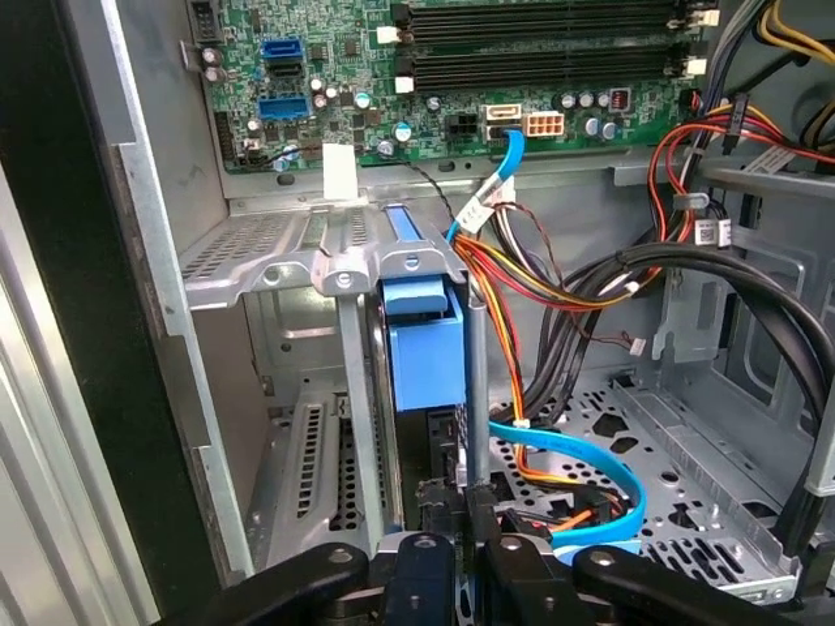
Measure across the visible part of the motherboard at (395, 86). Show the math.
Real size ≈ 24.9 cm
Endpoints: (206, 86), (692, 86)
Apparent size = 692 - 206 = 486 px
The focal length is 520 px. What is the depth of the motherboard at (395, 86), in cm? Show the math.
Depth = focal length · real size / apparent size = 520 · 24.9 / 486 = 26.6 cm
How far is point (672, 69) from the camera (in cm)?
26.3
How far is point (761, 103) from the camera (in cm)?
29.2
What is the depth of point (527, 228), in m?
0.30
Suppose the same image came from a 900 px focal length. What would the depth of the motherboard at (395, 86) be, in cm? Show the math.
Depth = focal length · real size / apparent size = 900 · 24.9 / 486 = 46.1 cm
